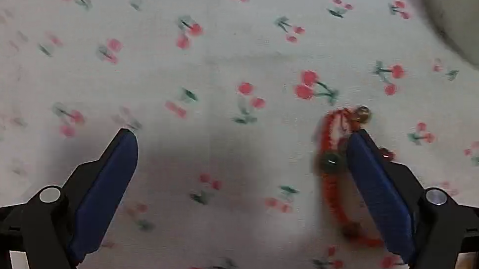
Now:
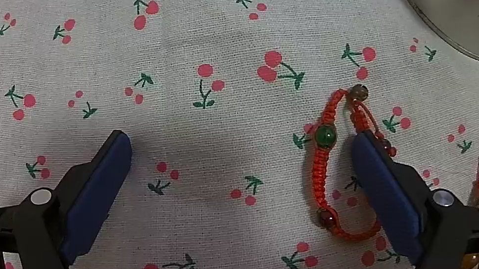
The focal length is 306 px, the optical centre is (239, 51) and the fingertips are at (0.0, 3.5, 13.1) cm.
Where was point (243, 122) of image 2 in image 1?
[282, 137]
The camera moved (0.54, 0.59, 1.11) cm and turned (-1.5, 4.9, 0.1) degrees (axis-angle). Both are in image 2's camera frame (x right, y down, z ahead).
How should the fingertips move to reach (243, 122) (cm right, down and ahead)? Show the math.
In image 1: (282, 137)
Lens distortion: too large to triangulate
Depth by eye: about 11.3 cm
Right of the camera = (x - centre x) * depth / focal length = (243 - 239) * 11.3 / 306 = 0.1 cm
Down from the camera = (y - centre y) * depth / focal length = (122 - 51) * 11.3 / 306 = 2.6 cm
Offset = (right, down, depth) - fingertips = (0.1, 2.6, 11.3) - (0.0, 3.5, 13.1) = (0.1, -0.9, -1.8) cm
If I closed now, would that point be between the fingertips? maybe
